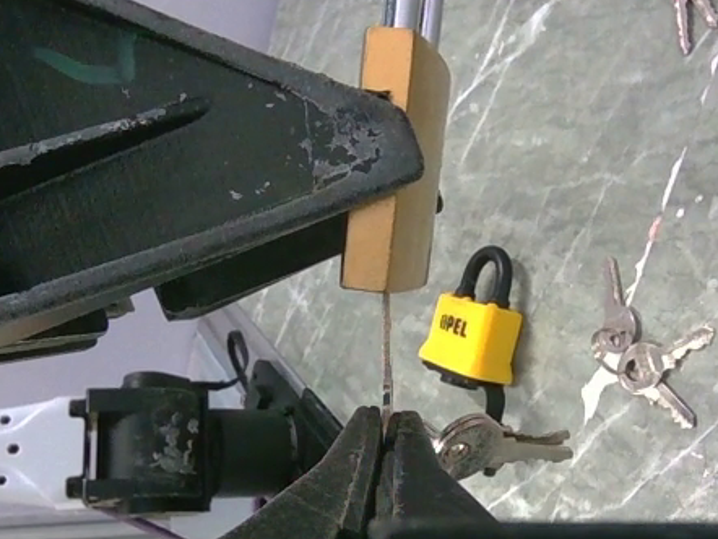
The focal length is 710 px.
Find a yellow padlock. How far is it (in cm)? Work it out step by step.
Location: (475, 330)
Edges: (459, 387), (501, 248)
Size in pixels = √((501 − 459)² + (387 − 248)²) = 145 px
Actual size ≈ 6.8 cm
Depth = focal length × actual size ÷ size in pixels = 710 × 6.8 ÷ 145 = 33.3 cm
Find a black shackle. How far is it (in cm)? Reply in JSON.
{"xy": [494, 257], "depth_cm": 33.5}
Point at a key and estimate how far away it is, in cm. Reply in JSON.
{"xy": [619, 332], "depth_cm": 28.1}
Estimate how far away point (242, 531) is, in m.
0.083
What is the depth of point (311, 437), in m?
0.489
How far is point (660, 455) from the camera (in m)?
0.263
